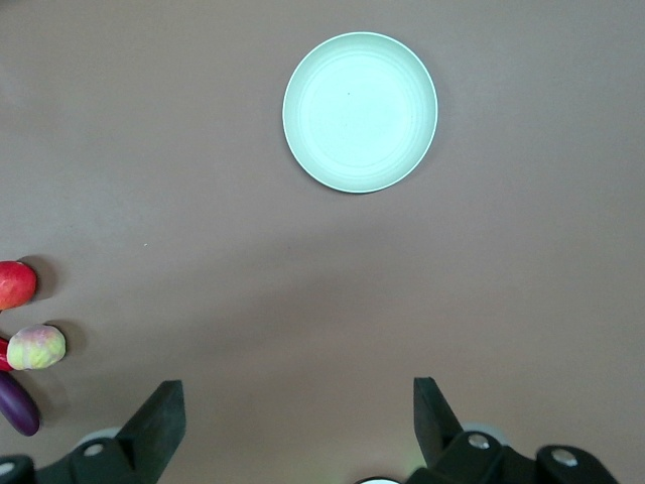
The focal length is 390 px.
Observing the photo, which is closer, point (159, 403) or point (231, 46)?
point (159, 403)

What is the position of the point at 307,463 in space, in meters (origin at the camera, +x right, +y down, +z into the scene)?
(-0.031, 0.395, 0.696)

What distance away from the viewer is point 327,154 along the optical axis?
1.941 feet

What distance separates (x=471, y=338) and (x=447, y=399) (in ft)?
0.382

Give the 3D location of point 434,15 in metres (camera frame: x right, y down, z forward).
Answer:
(0.157, -0.326, 0.553)

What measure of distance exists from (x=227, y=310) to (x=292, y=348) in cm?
12.7

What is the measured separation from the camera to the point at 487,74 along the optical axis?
0.565m

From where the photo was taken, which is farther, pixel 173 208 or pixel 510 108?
pixel 173 208

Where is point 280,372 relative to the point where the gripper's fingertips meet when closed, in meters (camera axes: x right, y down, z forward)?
(-0.065, 0.161, 0.502)

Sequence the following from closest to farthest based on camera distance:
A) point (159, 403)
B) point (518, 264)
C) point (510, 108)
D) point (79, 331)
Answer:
1. point (159, 403)
2. point (510, 108)
3. point (518, 264)
4. point (79, 331)

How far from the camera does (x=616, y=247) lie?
600 mm

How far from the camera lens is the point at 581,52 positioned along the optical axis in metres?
0.553

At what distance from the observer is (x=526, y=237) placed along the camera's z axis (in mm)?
604

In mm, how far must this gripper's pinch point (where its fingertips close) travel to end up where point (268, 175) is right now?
479

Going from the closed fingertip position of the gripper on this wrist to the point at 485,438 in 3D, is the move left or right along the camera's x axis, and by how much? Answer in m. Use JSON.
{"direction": "right", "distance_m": 0.054}

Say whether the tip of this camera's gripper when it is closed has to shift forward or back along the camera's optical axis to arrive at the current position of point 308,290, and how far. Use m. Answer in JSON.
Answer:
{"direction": "forward", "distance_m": 0.473}

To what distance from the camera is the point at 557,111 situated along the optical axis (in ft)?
1.865

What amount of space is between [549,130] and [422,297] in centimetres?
31.5

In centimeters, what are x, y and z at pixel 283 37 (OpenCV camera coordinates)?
(-6.1, -30.2, 56.9)

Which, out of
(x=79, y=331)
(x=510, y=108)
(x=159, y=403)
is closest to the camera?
(x=159, y=403)

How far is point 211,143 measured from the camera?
602 mm

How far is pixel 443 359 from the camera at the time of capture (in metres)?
0.647

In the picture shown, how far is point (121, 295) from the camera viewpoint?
655 mm

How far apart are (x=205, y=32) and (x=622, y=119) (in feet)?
2.057

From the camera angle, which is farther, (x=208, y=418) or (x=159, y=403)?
(x=208, y=418)

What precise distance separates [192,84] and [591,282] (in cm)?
69.2

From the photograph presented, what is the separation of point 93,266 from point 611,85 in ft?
2.789
